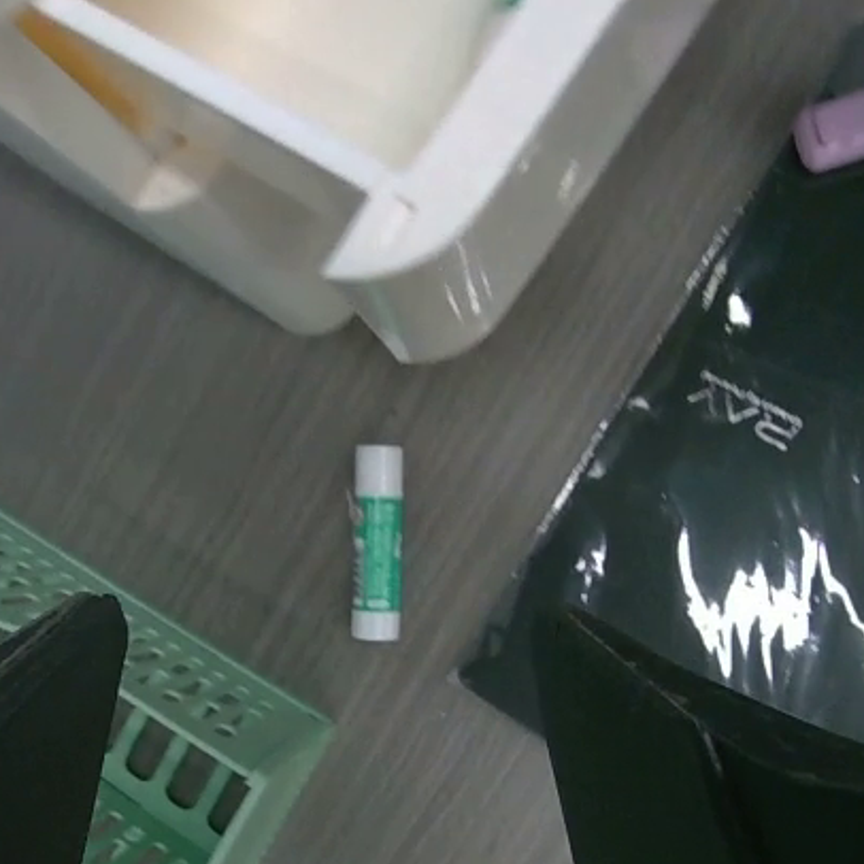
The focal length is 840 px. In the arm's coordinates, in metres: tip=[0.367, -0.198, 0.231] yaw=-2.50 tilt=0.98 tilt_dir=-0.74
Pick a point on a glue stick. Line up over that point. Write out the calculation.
Glue stick: at (377, 488)
Going straight down, the gripper lands at: (471, 592)
Gap right in the image: about -0.035 m
Gap up in the image: about 0.043 m
Image right, in the arm's axes = (cos(yaw), sin(yaw)) = (cos(-2.50), sin(-2.50)) = (-0.801, -0.598)
Image up, in the arm's axes = (-sin(yaw), cos(yaw)) = (0.598, -0.801)
Move = gap right * image right + gap up * image up = -0.035 * (-0.801, -0.598) + 0.043 * (0.598, -0.801) = (0.054, -0.014) m
Target = tip + move = (0.367, -0.198) + (0.054, -0.014) = (0.421, -0.212) m
Distance to move = sqrt(0.054^2 + (-0.014)^2) = 0.056 m
Already lined up (within 0.02 m)? 0.056 >= 0.02, so no
